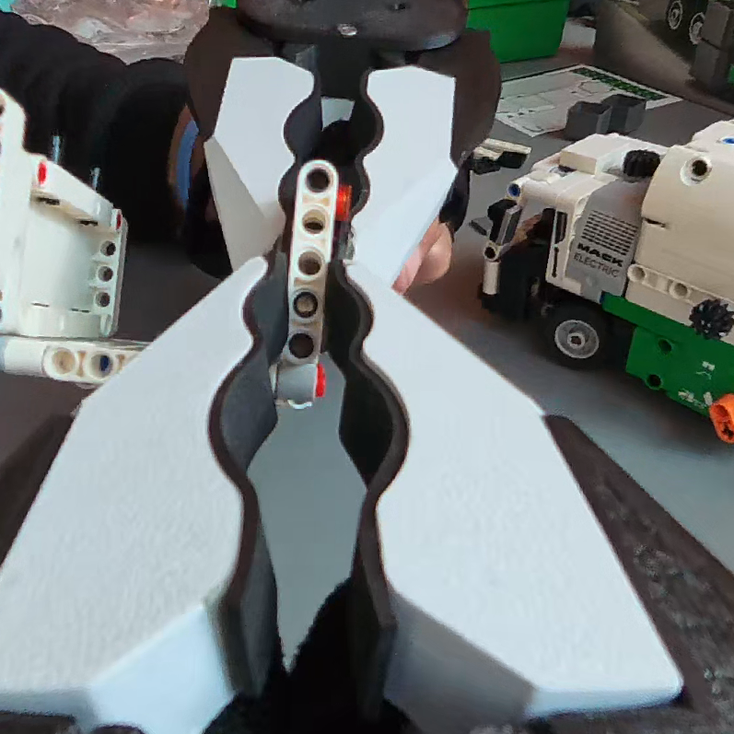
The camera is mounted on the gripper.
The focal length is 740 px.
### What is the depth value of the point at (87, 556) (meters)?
0.075 meters.

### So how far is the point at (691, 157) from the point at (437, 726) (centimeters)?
22.7 centimeters.

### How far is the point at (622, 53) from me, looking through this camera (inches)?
24.6 inches.

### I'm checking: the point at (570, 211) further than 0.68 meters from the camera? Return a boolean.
False

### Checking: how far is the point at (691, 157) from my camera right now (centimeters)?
24.9 centimeters.

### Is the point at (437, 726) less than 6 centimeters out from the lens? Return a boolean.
False

